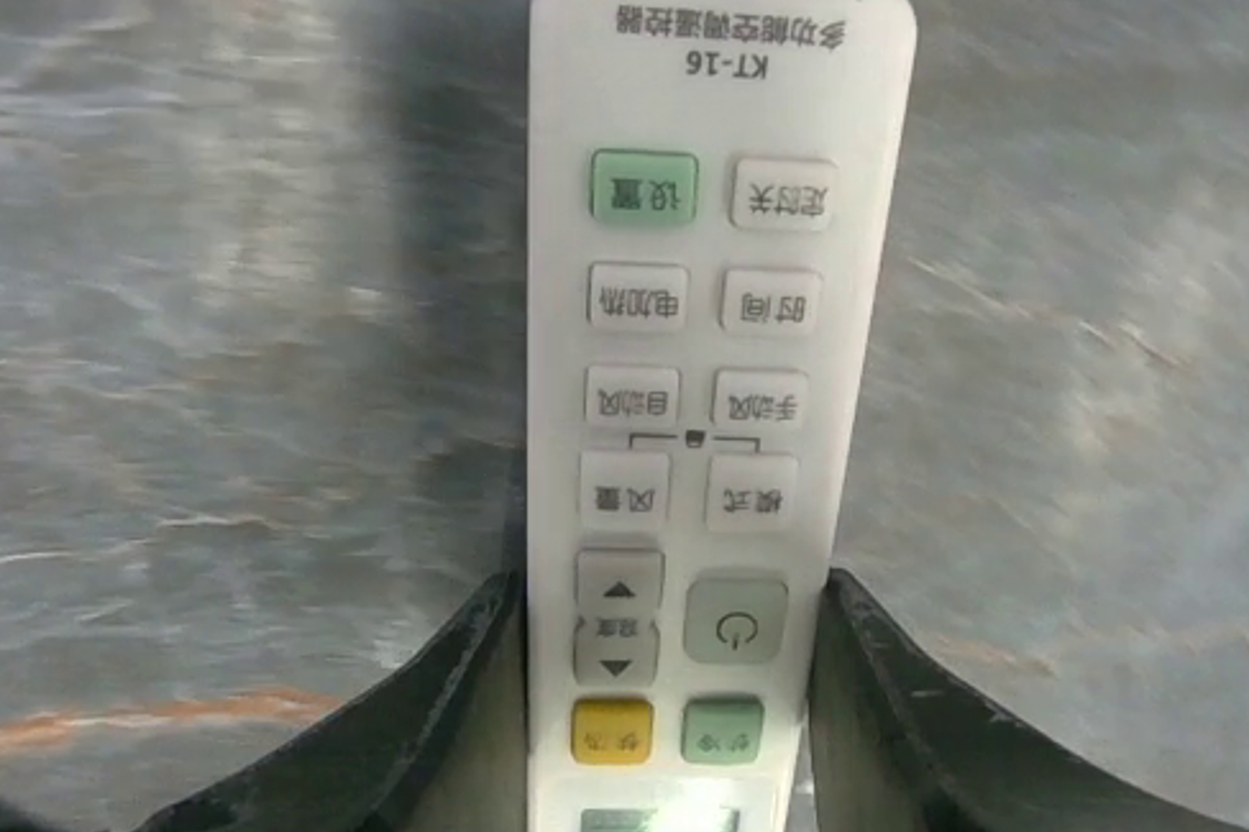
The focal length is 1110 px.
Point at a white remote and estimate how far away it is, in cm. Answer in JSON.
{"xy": [725, 57], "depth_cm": 10.1}
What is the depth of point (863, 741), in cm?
9.2
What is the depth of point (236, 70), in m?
0.113
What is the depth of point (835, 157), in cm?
10.6
